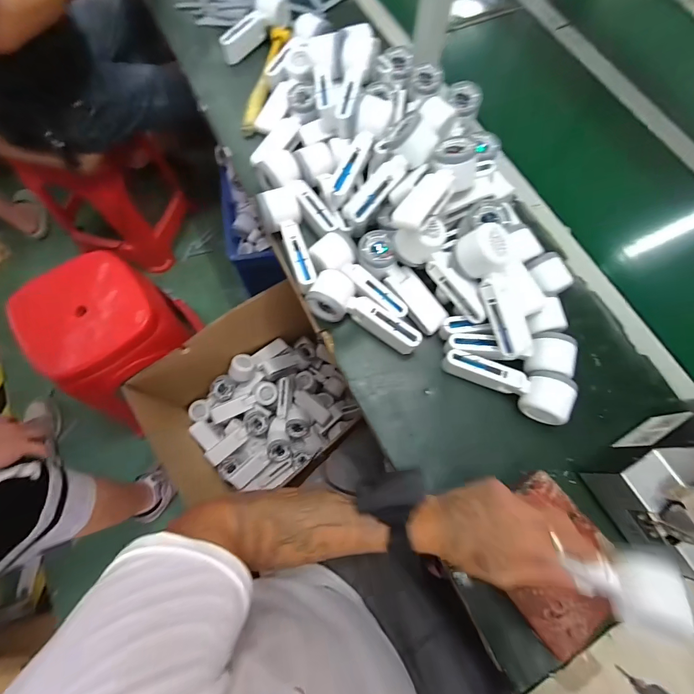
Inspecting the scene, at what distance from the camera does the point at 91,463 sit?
103.5cm

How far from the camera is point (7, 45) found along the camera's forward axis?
653mm

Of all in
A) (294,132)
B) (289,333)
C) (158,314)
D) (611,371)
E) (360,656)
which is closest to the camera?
(360,656)

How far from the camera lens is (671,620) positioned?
31.5 centimetres

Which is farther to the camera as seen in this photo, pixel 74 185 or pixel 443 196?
pixel 74 185

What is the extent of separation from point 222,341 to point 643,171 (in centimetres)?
99.8

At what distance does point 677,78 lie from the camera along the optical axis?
1.16 m

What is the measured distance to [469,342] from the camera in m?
0.49

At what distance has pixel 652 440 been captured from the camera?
0.41m

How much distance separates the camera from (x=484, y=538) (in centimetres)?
33.5

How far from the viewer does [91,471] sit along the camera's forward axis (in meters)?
1.03

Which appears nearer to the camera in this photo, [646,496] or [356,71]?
[646,496]

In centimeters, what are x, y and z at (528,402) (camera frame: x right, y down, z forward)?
(23.8, 7.2, 46.5)

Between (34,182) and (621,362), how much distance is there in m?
1.52

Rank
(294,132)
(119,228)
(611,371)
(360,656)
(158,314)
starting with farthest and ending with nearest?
(119,228), (158,314), (294,132), (611,371), (360,656)

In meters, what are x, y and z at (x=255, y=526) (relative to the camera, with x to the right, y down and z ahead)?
(-0.091, 0.179, 0.353)

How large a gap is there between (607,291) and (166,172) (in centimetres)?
137.3

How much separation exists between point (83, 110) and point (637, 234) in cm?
134.7

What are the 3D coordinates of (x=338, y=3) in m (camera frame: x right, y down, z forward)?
(-0.017, -0.728, 0.749)

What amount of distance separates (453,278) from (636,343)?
33.3 cm

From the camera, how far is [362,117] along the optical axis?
1.709 feet

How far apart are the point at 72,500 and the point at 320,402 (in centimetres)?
55.9

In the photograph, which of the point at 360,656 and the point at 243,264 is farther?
the point at 243,264
